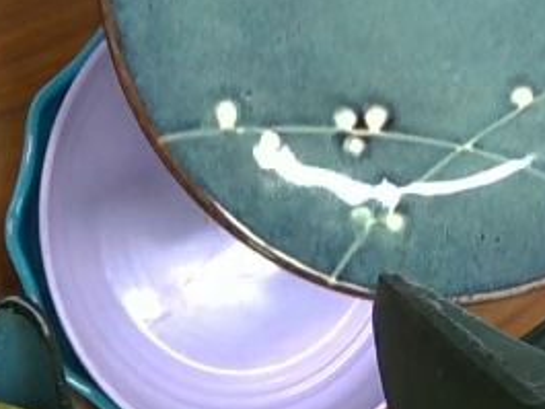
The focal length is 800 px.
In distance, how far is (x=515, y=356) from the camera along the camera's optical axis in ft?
0.349

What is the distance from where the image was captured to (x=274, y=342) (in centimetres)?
35.4

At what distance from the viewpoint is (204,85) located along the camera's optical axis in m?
0.234

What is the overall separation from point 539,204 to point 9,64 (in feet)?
0.664

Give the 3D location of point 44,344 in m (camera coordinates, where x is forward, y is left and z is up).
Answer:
(0.276, 0.080, -0.049)

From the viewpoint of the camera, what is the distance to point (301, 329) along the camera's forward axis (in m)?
0.360

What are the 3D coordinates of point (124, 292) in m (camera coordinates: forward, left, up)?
(0.318, 0.059, -0.035)

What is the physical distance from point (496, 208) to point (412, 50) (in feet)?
0.184

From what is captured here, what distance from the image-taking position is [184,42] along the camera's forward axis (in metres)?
0.231

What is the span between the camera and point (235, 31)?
0.236 m

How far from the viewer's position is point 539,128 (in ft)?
0.863

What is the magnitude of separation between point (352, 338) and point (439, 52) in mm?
160

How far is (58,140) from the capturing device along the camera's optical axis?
0.286 meters

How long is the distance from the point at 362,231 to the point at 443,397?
137 mm

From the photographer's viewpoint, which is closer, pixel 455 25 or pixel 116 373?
pixel 455 25

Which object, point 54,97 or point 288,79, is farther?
point 54,97

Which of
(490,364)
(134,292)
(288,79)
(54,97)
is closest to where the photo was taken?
(490,364)

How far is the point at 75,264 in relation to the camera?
29.9 cm

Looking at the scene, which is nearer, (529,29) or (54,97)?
(529,29)

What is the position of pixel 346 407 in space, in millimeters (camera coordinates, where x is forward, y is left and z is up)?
(355, -31, -87)

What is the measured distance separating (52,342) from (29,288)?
0.023 metres

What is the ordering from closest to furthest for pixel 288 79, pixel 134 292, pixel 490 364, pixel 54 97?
pixel 490 364 < pixel 288 79 < pixel 54 97 < pixel 134 292

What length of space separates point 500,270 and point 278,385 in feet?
0.421
